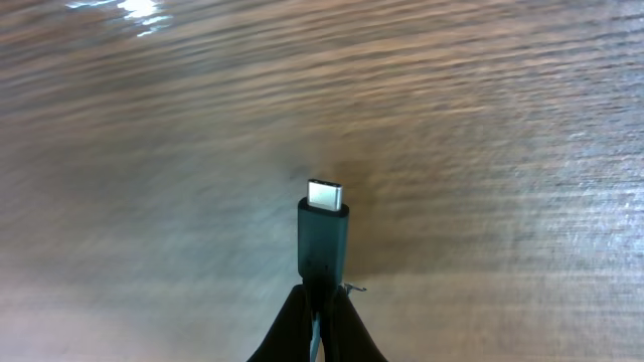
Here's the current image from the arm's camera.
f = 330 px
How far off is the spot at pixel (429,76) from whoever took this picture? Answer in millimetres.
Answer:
71 mm
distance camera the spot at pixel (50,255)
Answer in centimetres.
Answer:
11.6 cm
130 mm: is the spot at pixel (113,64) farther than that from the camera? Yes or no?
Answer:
No
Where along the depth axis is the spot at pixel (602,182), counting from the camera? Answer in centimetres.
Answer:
7.5 cm
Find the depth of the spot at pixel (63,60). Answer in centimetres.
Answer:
8.1 cm
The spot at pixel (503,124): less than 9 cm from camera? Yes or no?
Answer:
Yes
